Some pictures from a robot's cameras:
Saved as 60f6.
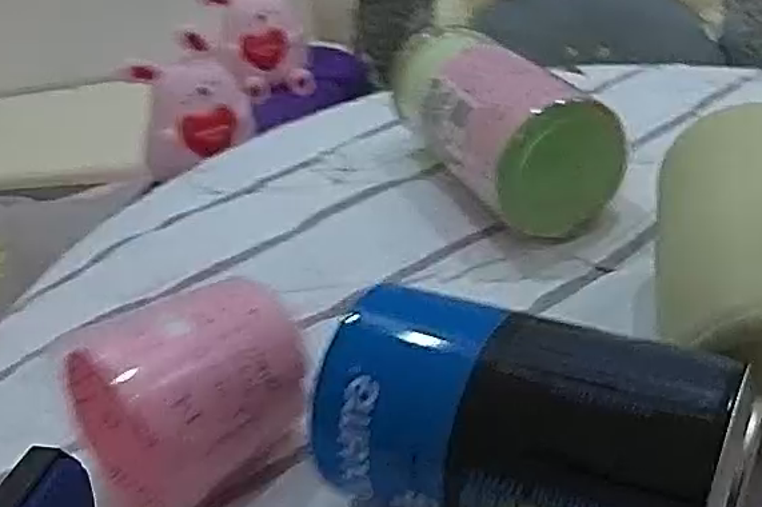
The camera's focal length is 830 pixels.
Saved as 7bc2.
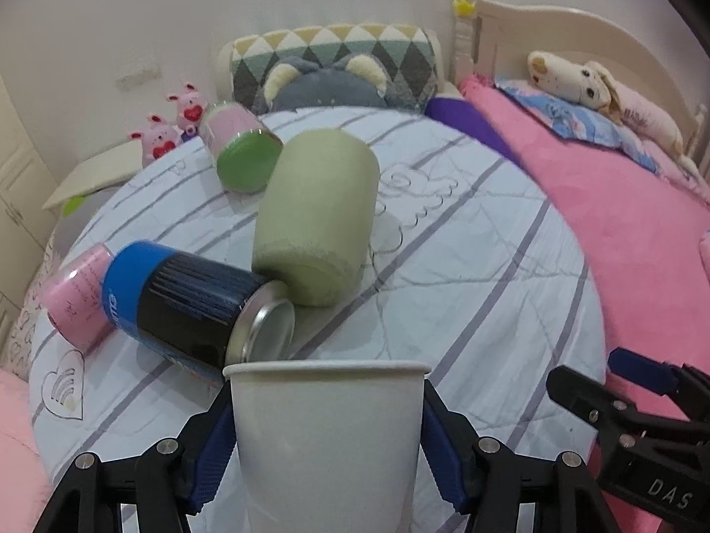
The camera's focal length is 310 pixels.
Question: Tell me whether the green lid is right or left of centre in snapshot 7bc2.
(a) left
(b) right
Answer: a

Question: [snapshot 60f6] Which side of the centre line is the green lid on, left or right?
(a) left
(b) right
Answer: b

